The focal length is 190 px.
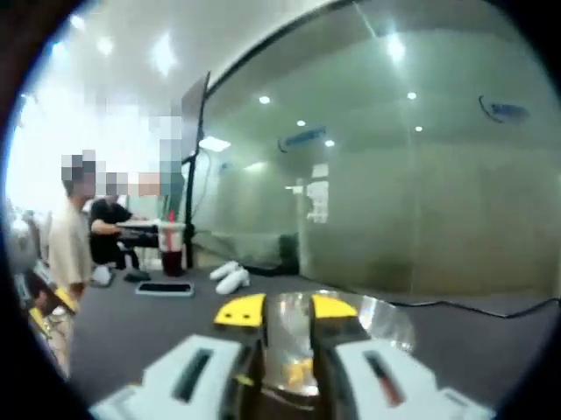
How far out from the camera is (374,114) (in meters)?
0.484

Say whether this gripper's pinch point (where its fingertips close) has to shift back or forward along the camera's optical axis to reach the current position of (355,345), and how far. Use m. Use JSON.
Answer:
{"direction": "back", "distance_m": 0.072}

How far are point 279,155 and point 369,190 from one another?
1.389ft

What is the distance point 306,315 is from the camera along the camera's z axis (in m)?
0.221

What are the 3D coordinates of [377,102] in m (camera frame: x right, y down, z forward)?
(0.290, -0.357, 0.473)

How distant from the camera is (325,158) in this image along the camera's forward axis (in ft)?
2.024

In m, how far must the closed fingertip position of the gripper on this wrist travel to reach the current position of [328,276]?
0.525

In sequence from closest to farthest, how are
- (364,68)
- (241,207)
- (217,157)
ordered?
(364,68) < (241,207) < (217,157)

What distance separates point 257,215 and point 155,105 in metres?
2.317

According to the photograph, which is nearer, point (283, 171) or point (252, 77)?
point (283, 171)

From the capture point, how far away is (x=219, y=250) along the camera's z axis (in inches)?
44.05

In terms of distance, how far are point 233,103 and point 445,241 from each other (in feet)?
4.513

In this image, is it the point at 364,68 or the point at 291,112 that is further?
the point at 291,112

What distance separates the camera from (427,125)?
1.216ft

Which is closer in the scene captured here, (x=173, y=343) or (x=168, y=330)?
(x=173, y=343)

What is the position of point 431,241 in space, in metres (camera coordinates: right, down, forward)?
(0.378, 0.079, 0.374)

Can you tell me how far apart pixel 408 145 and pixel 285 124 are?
52.4cm

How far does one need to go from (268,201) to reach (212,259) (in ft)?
2.093

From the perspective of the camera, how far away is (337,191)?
1.924 feet

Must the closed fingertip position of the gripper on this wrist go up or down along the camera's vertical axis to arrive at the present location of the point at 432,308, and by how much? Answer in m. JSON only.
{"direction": "down", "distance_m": 0.161}

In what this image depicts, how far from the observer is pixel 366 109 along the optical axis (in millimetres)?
501

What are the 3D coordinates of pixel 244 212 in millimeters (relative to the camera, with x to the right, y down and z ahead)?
(-223, 1, 933)

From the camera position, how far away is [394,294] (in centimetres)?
40.3

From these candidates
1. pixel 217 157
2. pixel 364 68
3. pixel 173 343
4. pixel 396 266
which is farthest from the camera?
pixel 217 157

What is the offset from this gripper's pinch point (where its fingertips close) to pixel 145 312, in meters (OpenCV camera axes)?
(-0.308, 0.154, 0.124)

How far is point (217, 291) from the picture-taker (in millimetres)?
425

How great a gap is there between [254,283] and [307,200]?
0.342 m
